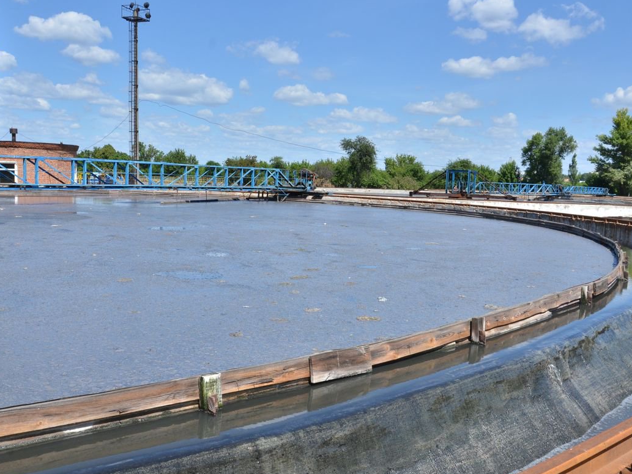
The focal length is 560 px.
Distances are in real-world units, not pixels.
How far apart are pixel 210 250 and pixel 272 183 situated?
93.7 feet

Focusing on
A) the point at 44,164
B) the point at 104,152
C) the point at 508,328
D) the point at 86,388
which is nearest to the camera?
the point at 86,388

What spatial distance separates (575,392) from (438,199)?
34341 mm

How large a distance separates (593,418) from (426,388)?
2425mm

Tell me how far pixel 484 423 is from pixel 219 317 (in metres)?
3.49

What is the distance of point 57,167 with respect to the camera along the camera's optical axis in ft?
139

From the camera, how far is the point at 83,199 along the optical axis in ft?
110

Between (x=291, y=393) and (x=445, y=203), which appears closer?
(x=291, y=393)

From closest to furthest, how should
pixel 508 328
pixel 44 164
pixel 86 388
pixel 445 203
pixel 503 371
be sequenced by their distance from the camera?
pixel 86 388, pixel 503 371, pixel 508 328, pixel 445 203, pixel 44 164

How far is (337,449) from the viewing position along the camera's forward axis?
15.1ft

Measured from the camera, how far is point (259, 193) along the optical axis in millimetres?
39946

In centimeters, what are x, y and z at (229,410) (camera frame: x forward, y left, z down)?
(498, 77, 154)

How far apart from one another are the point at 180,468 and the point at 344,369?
215 cm

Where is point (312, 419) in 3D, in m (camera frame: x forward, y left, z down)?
(4.85, 0.03, 1.59)

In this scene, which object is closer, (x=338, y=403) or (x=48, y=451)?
(x=48, y=451)

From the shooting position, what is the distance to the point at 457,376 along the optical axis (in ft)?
19.6

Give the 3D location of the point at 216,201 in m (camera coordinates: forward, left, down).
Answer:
(34.34, 6.09, -2.17)

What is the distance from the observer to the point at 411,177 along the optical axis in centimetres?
7513

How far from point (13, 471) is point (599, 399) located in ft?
21.1

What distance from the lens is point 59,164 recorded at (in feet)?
140

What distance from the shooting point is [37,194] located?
33.5m

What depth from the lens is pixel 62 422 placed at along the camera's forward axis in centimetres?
421

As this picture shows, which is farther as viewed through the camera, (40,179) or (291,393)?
(40,179)
